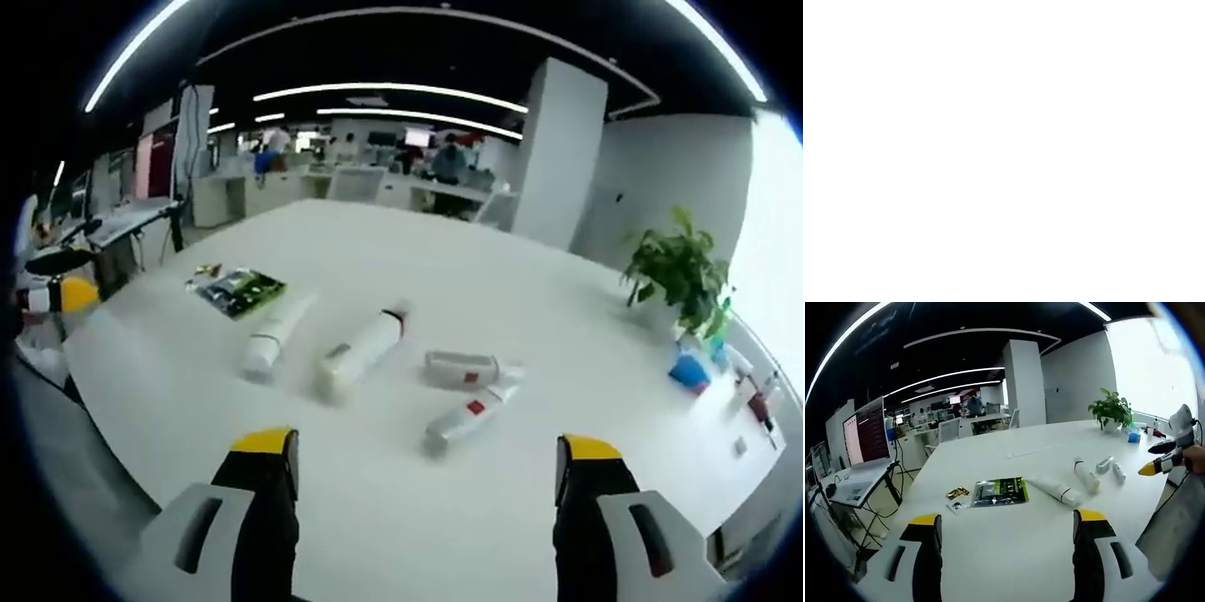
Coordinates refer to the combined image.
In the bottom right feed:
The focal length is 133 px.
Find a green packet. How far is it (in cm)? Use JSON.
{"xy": [998, 490], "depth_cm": 38.8}
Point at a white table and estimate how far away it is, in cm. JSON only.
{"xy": [1011, 564], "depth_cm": 17.2}
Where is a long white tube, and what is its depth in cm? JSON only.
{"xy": [1055, 489], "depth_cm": 32.5}
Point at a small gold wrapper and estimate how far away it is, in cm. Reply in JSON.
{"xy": [954, 492], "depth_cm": 39.3}
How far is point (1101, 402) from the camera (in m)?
0.812
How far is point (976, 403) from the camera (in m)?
4.272
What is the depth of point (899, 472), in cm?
217.9
